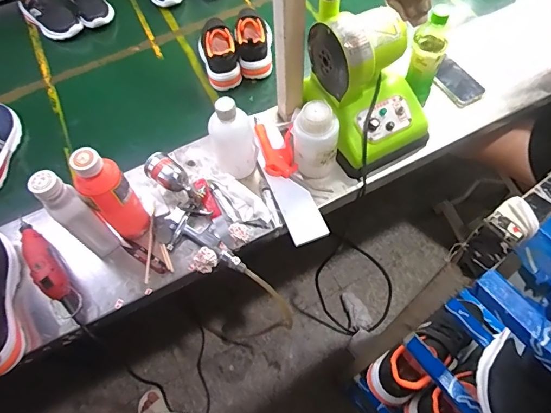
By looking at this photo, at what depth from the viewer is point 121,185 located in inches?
24.76

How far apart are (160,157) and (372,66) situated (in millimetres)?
406

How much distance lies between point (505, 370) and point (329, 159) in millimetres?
423

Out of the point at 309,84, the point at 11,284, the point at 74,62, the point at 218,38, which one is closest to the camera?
the point at 11,284

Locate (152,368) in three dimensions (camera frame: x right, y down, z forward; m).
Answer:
(-0.401, 0.529, 1.310)

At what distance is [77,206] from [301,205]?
37.6cm

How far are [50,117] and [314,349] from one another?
1036 millimetres

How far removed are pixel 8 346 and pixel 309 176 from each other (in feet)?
1.872

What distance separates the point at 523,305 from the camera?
32.2 centimetres

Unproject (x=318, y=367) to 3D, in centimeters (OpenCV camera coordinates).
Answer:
(14.2, 53.3, 132.5)

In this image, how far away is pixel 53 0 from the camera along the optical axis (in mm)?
1023

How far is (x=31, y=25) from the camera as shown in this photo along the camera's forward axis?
105.9 cm

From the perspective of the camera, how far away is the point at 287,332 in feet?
4.511

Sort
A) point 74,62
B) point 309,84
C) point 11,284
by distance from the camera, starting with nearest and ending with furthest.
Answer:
1. point 11,284
2. point 309,84
3. point 74,62

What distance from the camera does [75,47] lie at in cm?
105.2

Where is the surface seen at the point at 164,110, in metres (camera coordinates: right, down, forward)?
(-0.272, -0.235, 0.979)

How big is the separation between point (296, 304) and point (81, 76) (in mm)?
978

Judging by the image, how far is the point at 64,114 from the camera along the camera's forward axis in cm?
93.1

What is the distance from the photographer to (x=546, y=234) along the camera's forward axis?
35.2 centimetres

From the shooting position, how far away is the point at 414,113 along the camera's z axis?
776mm

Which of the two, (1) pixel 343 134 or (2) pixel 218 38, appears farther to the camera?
(2) pixel 218 38

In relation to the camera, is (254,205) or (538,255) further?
(254,205)

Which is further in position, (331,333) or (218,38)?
(331,333)
